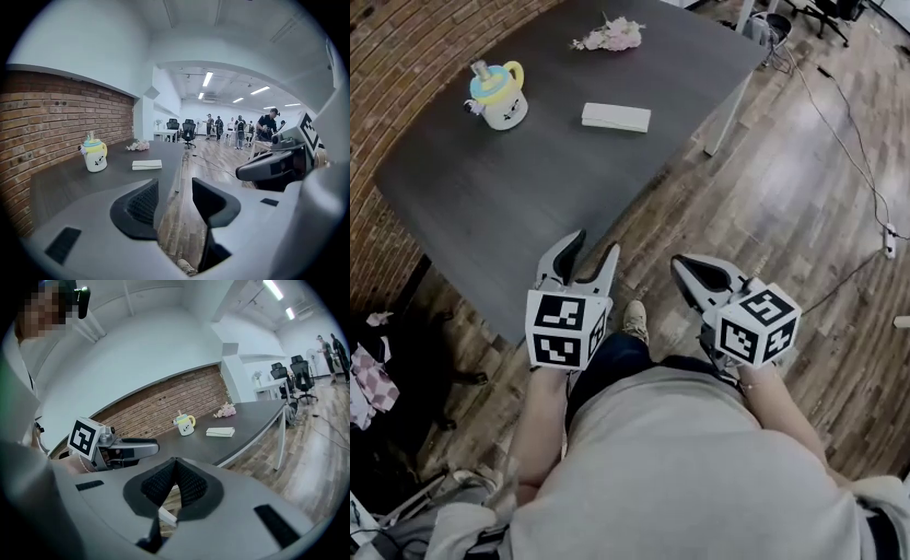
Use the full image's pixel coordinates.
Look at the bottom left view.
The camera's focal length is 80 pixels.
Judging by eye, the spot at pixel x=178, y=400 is 1181mm from the camera.
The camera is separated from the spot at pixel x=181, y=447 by 509mm.
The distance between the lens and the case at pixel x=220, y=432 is 416mm.
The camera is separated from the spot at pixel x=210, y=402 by 1234mm.
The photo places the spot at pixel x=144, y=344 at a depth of 936mm.
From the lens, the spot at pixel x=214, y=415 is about 740mm away.
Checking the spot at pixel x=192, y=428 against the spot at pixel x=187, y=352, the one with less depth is the spot at pixel x=192, y=428.
